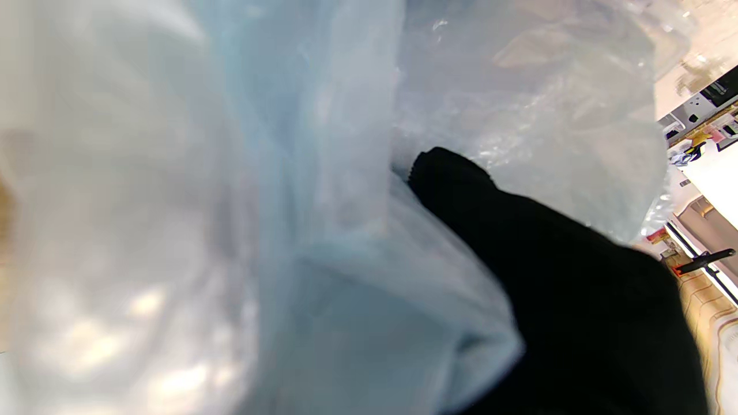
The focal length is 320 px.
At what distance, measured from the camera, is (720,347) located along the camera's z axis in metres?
0.614

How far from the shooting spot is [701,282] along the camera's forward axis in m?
0.732
